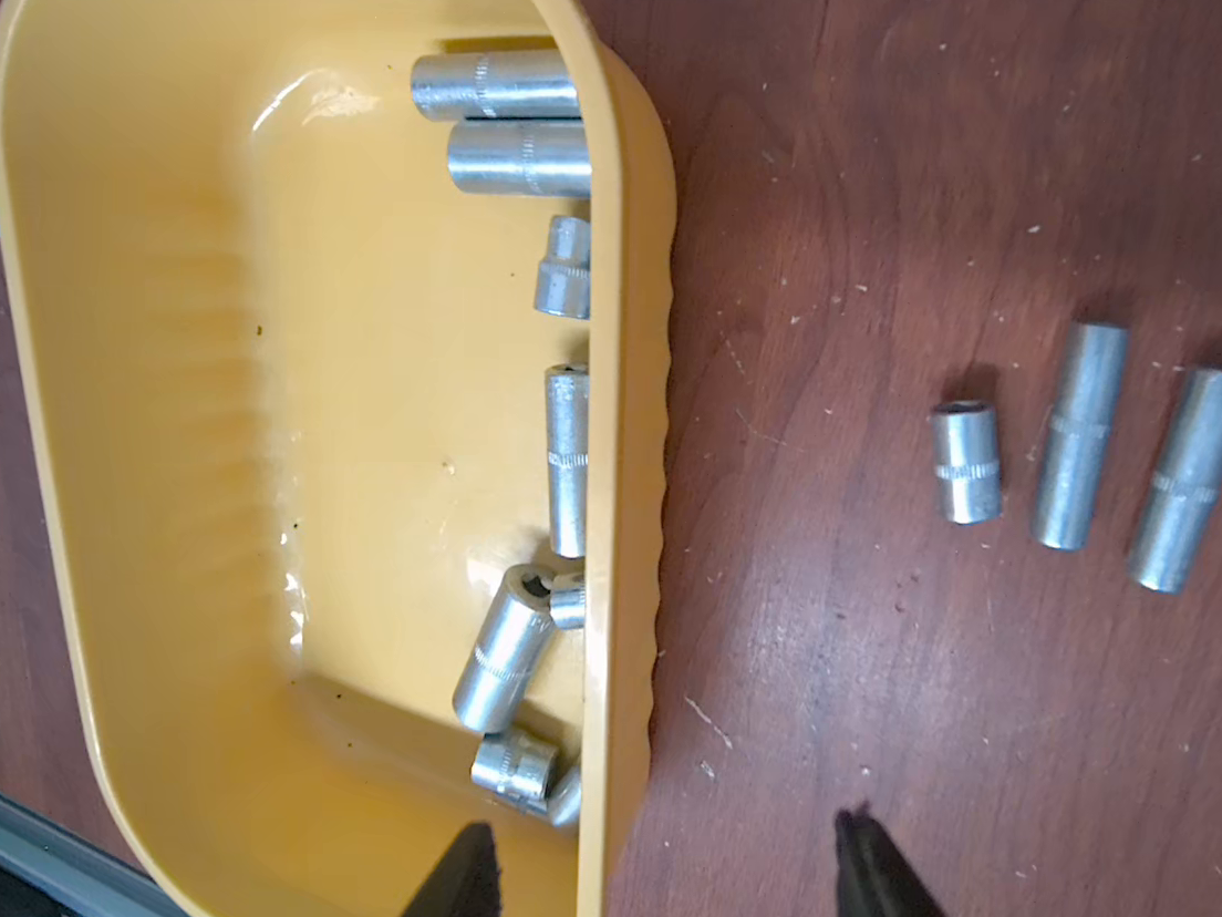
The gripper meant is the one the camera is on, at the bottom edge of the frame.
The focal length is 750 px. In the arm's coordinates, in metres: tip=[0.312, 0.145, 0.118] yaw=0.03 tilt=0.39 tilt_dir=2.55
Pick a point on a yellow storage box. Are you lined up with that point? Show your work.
Yellow storage box: pixel (167, 366)
Going straight down, the gripper lands at: (818, 556)
Gap right in the image ≈ -0.187 m
Gap up in the image ≈ 0.040 m
Image right, in the arm's axes = (cos(yaw), sin(yaw)) = (cos(0.03), sin(0.03)) = (1.000, 0.030)
Image up, in the arm's axes = (-sin(yaw), cos(yaw)) = (-0.030, 1.000)
Move = gap right · image right + gap up · image up = -0.187 · (1.000, 0.030) + 0.040 · (-0.030, 1.000) = (-0.188, 0.034) m
Target = tip + move = (0.312, 0.145) + (-0.188, 0.034) = (0.124, 0.179) m
Length of the move = √((-0.188)² + 0.034²) = 0.191 m
Lined up (within 0.02 m)? 0.191 ≥ 0.02, so no
